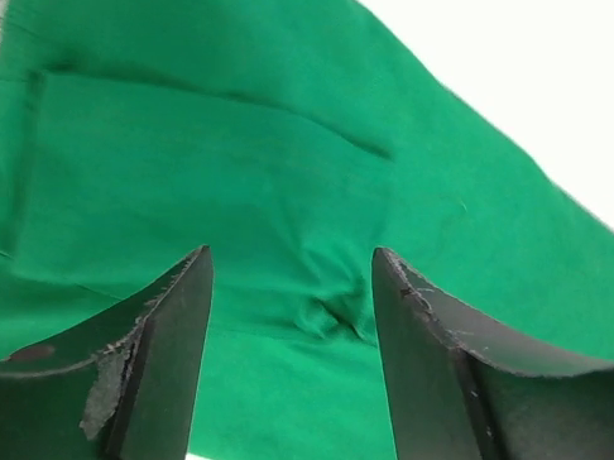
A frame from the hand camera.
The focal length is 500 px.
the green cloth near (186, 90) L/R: left
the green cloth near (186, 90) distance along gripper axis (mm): 78
